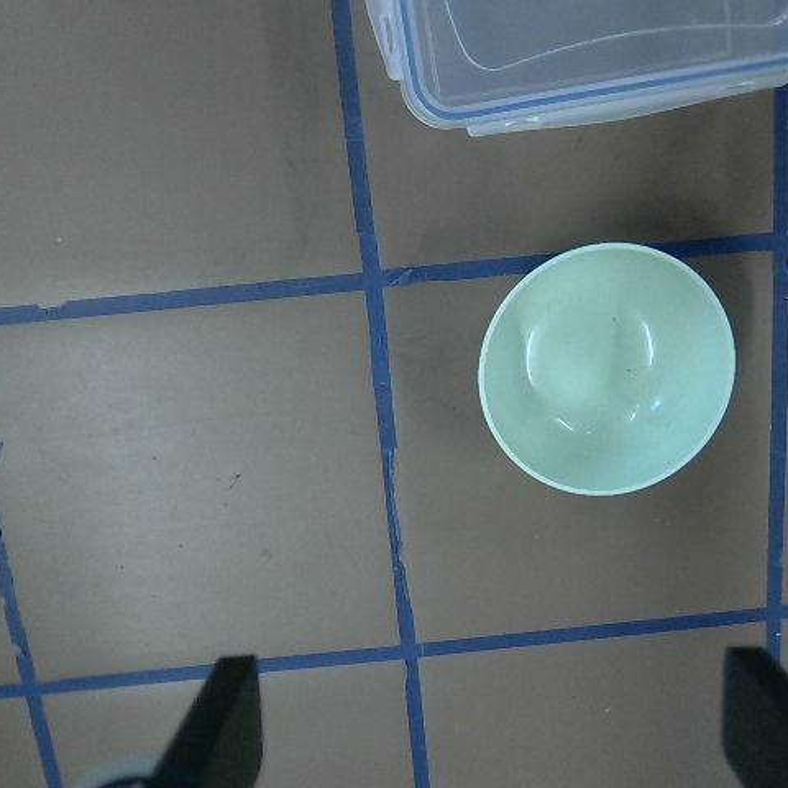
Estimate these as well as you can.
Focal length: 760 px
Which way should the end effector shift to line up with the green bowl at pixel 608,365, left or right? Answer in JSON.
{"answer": "right"}
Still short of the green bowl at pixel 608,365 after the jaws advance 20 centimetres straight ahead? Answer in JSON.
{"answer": true}
